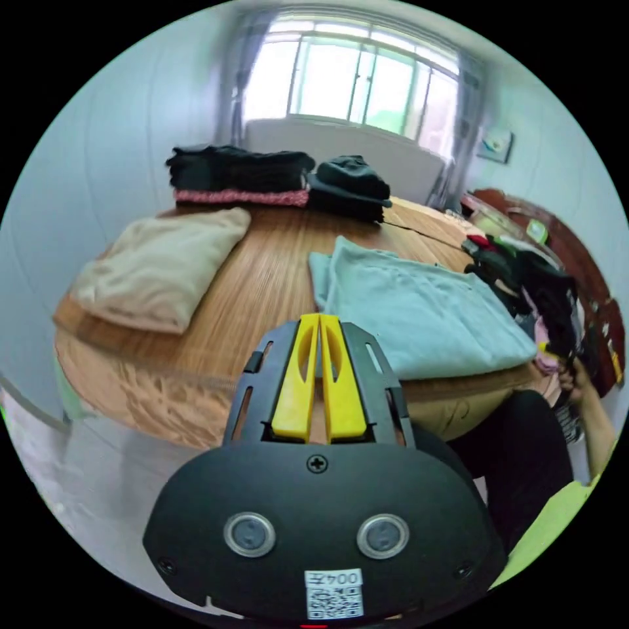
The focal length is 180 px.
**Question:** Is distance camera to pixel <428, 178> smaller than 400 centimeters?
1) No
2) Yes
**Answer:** 2) Yes

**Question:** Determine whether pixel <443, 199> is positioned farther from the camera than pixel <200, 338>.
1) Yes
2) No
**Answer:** 1) Yes

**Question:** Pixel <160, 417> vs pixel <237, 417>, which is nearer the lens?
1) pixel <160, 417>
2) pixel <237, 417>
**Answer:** 2) pixel <237, 417>

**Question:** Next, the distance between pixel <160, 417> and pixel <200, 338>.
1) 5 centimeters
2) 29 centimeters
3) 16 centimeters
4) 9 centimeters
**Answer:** 3) 16 centimeters

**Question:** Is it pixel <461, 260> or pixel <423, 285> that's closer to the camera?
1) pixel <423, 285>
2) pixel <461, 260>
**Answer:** 1) pixel <423, 285>

